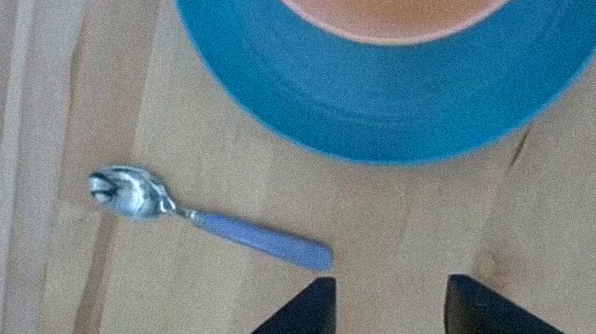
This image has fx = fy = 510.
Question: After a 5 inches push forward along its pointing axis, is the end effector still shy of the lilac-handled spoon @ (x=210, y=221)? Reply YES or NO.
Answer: YES

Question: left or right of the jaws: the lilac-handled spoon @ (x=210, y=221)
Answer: left

